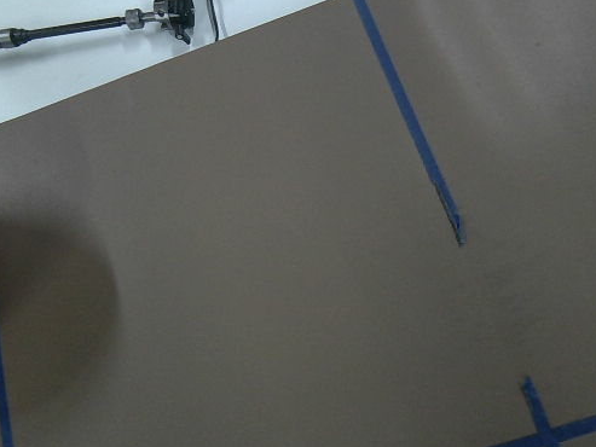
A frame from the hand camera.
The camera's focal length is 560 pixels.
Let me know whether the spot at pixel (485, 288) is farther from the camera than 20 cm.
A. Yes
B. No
A
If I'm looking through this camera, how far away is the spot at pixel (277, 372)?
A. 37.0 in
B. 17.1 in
B
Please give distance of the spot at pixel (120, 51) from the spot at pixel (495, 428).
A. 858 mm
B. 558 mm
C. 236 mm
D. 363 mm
B
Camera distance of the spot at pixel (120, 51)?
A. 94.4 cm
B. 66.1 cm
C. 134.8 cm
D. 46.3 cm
B
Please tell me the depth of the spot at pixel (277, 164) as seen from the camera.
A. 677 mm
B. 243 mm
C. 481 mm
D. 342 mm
C
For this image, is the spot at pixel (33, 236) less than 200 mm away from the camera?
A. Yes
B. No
B
